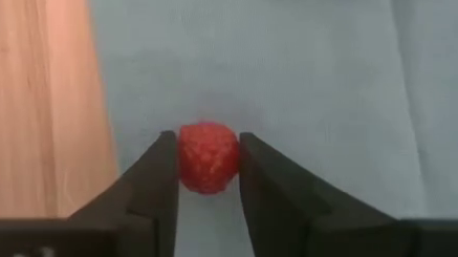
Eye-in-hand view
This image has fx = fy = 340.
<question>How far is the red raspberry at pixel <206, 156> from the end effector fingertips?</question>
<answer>0.012 m.</answer>
